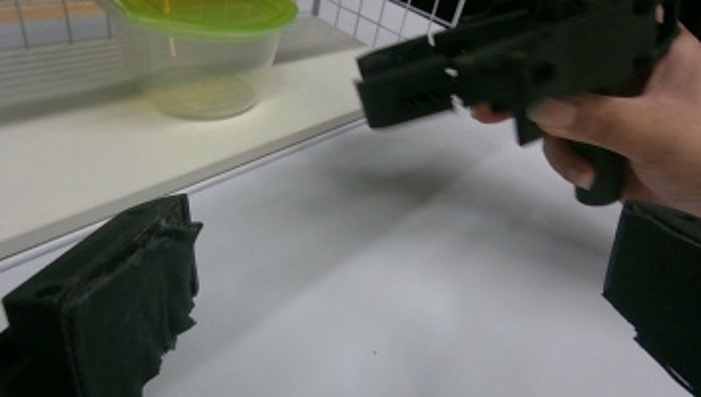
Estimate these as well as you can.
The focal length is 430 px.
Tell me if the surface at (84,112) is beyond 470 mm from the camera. nope
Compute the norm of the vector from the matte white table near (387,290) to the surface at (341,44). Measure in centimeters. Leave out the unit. 26.8
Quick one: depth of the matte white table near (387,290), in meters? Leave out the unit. 0.211
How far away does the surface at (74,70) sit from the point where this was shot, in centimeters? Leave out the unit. 26.9
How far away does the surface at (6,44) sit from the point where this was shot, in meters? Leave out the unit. 0.274
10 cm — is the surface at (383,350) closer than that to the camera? nope
